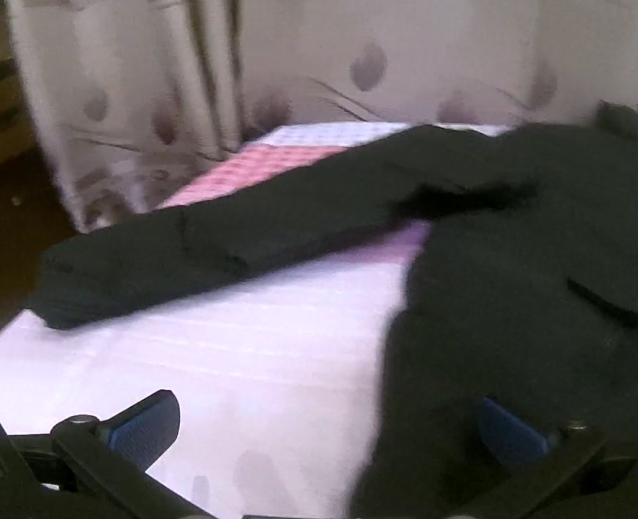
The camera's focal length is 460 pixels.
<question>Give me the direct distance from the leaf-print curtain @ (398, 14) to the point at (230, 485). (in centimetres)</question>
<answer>62.1</answer>
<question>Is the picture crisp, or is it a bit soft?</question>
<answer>A bit soft and grainy</answer>
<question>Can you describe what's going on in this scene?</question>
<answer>A dark long-sleeved garment is spread out on a pale surface, with one sleeve stretched out to the left. Behind it hangs a light curtain with a leaf-like print, and a patch of pink checked fabric shows near the back. Two gripper fingers with blue pads reach in from the bottom of the view.</answer>
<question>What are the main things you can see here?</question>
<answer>Dark garment, pale cloth surface, patterned curtain, gripper fingers</answer>
